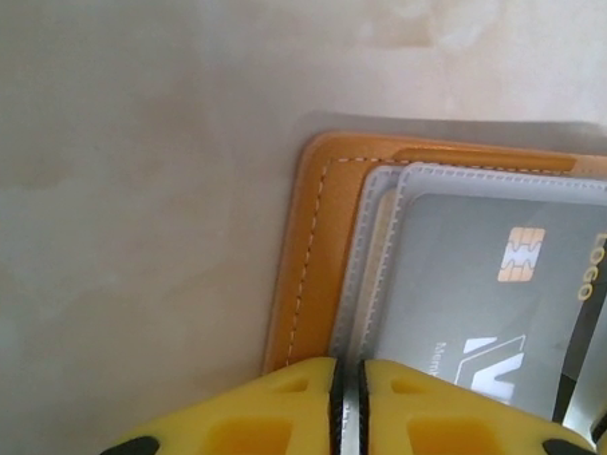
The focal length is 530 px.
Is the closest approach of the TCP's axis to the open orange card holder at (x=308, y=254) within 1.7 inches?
Yes
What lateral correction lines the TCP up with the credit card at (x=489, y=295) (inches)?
Right by 1.1 inches
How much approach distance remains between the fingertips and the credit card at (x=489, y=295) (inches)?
Approximately 0.6 inches
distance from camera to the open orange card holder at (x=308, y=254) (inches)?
Approximately 3.3 inches
